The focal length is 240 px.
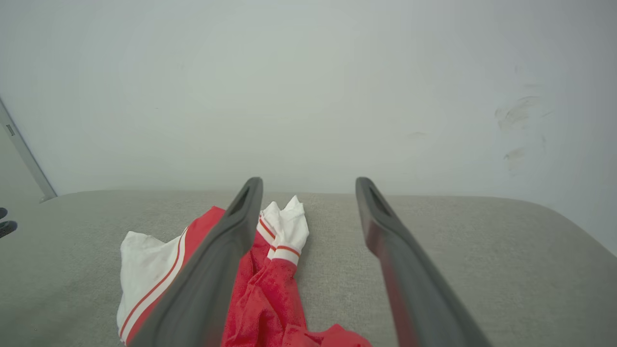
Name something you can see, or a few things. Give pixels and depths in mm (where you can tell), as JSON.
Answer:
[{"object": "garment", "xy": [269, 288], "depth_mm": 218}, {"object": "grey upright strip", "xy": [26, 156]}]

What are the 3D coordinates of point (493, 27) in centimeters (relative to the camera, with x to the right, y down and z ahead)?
(34.0, -26.3, 41.1)

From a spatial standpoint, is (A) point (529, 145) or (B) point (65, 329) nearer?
(B) point (65, 329)

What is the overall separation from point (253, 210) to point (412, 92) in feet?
1.608

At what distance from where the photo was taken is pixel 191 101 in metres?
0.573

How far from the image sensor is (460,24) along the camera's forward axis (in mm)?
419

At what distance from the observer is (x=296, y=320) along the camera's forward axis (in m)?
0.206

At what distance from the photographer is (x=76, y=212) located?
1.485 feet

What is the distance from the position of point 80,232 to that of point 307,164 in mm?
455

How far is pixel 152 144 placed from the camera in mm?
648

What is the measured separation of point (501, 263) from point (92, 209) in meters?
0.690

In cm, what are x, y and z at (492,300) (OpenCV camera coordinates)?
(18.6, 13.0, 22.6)

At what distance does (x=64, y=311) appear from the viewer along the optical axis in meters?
0.245

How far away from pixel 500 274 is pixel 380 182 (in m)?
0.334

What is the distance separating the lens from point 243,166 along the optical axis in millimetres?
623

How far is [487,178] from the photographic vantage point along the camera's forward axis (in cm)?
52.4

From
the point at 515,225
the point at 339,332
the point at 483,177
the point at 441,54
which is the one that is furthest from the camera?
the point at 483,177

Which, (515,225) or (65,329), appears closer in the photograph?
(65,329)
